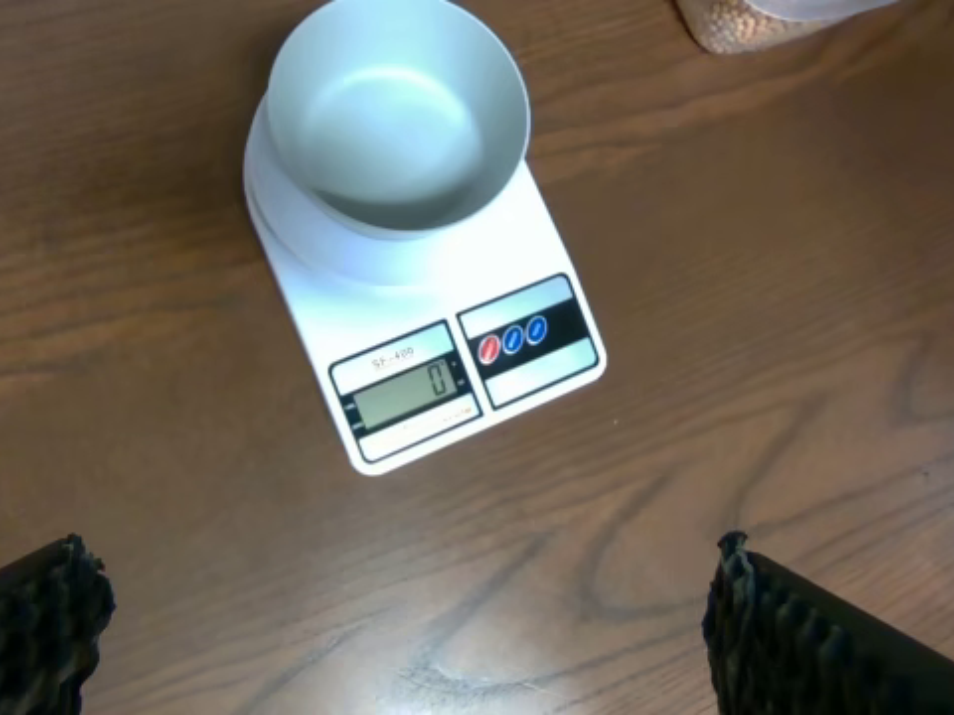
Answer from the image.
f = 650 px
**Question:** Are you pointing at the scale at pixel (444, 324) closely enough that the miss is under 4.9 centimeters? (yes/no)
**Answer:** No

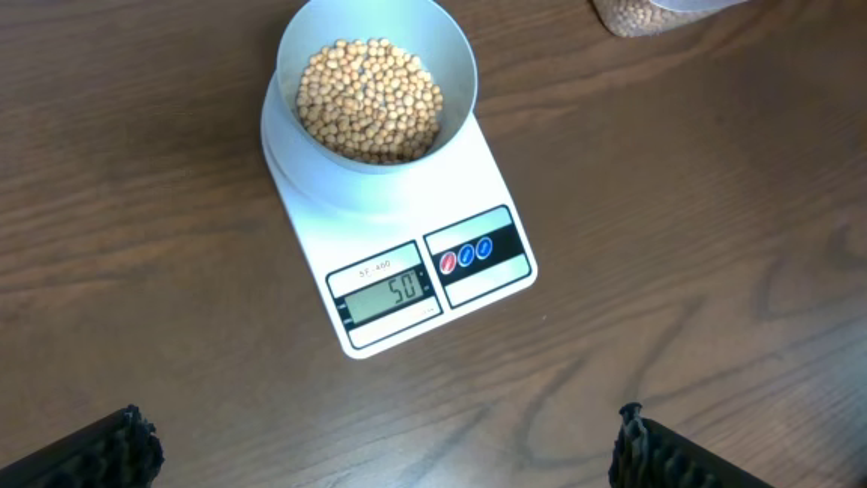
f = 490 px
**Question:** Are you pointing at the scale at pixel (413, 241) closely enough that the miss is under 2 centimeters? (yes/no)
**Answer:** No

